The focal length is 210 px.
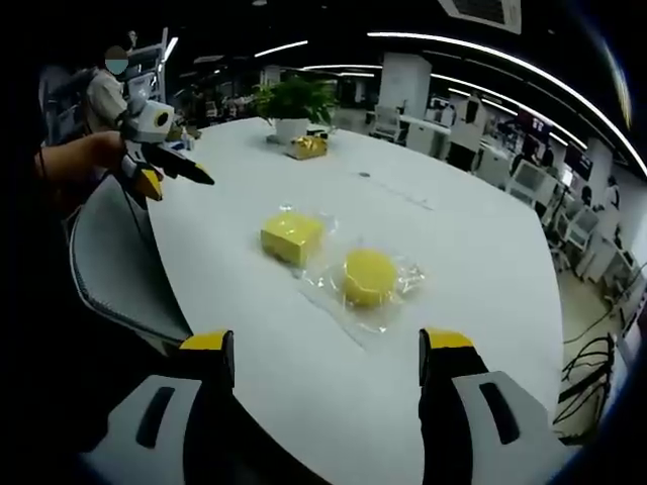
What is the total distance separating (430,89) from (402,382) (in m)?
6.238

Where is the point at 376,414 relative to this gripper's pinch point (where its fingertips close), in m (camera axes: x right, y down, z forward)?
(0.043, 0.130, 0.038)

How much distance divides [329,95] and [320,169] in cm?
41.2

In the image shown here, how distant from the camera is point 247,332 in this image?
23.7 cm

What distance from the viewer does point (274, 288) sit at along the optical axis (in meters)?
0.297

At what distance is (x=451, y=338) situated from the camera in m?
0.087

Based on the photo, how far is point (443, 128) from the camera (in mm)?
2758

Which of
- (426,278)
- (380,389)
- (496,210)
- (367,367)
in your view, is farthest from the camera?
(496,210)

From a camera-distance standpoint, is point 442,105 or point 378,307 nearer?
point 378,307

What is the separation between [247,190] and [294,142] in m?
0.301

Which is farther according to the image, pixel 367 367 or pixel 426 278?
pixel 426 278

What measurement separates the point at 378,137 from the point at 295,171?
10.007 feet

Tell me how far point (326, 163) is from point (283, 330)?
23.71 inches

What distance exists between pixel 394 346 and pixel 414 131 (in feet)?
10.588

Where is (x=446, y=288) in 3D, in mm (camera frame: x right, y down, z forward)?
(200, 81, 308)

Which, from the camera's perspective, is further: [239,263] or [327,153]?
[327,153]

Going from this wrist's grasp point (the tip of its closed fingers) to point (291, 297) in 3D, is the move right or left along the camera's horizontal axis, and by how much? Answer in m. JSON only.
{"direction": "left", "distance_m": 0.058}

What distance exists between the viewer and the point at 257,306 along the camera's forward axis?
26.9cm

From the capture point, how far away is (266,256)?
0.347 m

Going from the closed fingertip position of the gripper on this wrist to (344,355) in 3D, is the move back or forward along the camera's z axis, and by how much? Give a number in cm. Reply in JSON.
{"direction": "forward", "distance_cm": 9.7}

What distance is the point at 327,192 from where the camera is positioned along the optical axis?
53.4cm

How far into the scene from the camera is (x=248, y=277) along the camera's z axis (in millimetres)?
308

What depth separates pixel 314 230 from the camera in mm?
340

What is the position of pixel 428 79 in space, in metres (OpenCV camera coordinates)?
(2.589, -4.056, 3.796)

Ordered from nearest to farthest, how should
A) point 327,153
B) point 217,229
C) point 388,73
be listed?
point 217,229 → point 327,153 → point 388,73

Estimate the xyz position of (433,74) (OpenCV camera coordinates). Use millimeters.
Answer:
(2821, -4344, 3803)

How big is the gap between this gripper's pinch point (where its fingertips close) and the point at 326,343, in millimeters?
130
